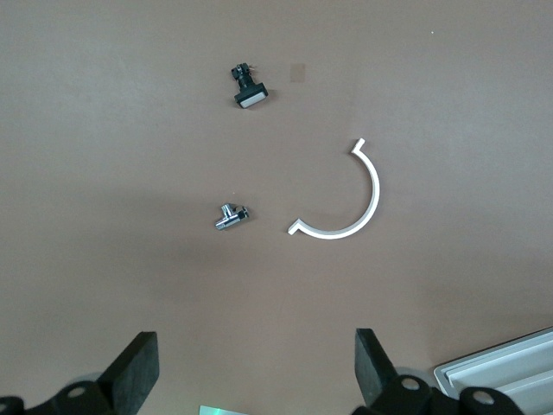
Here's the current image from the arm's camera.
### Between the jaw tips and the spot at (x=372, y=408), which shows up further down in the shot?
the spot at (x=372, y=408)

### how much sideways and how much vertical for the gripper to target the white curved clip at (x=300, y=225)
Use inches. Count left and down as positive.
(-2, 0)

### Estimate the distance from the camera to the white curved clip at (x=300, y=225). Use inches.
22

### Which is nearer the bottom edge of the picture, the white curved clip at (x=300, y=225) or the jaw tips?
the jaw tips

